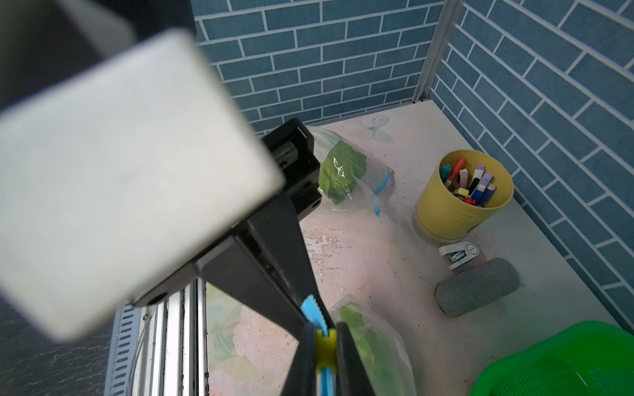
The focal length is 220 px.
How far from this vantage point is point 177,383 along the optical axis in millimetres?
362

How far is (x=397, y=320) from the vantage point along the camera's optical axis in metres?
0.404

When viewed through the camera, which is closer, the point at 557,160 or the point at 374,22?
the point at 557,160

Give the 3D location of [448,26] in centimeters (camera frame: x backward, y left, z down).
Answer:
(-57.5, -33.2, -43.1)

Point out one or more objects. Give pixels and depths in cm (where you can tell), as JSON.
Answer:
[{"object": "white stapler", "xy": [458, 253], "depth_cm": 44.1}, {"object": "blue zip strip", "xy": [310, 303], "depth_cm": 9.7}, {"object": "grey case", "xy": [477, 291], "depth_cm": 39.7}, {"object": "green perforated basket", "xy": [566, 363], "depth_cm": 35.9}, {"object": "chinese cabbage", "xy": [367, 343]}]

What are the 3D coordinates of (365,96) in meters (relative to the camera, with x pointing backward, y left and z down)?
(-0.702, -0.145, -0.320)

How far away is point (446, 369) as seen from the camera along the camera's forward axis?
1.209ft

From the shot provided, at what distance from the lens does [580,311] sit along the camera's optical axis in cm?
41.0

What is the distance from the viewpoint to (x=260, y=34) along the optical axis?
49.7cm

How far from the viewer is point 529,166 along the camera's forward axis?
48.9cm

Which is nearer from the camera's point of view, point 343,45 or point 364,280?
point 364,280

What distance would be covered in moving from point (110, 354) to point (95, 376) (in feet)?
0.102

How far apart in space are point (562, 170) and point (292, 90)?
0.626 m

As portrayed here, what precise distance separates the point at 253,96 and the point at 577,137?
69.4 centimetres

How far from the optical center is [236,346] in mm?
389

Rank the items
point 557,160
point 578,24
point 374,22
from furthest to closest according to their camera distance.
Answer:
point 374,22, point 557,160, point 578,24

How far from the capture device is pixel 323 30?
52.8 centimetres

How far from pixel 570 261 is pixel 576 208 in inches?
4.28
